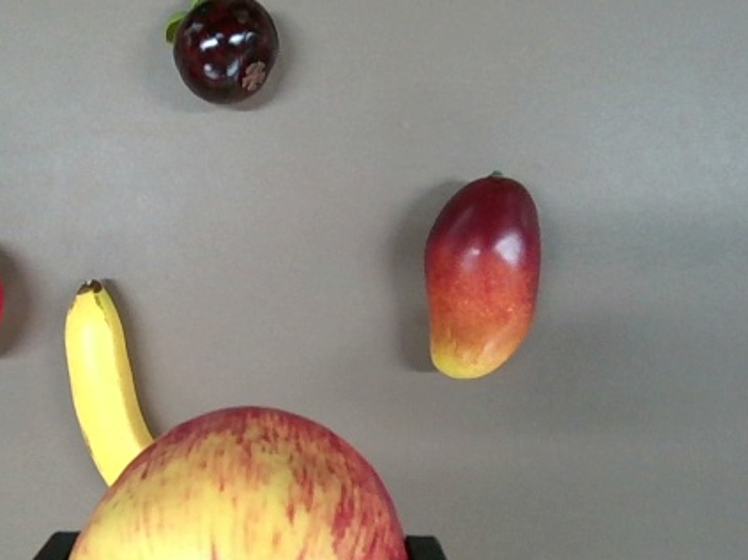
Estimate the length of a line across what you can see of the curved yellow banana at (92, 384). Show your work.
Actual size: about 3.8 cm
Edge pixels: (71, 390), (131, 374)
Size in pixels = sqrt((131 - 71)^2 + (390 - 374)^2) = 62 px
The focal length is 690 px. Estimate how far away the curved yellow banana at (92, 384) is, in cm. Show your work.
Depth = focal length * actual size / size in pixels = 690 * 3.8 / 62 = 42.3 cm
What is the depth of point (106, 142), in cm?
43.6
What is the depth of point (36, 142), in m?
0.438
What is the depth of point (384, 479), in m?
0.472
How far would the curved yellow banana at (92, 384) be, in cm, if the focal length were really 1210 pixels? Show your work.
Depth = focal length * actual size / size in pixels = 1210 * 3.8 / 62 = 74.2 cm
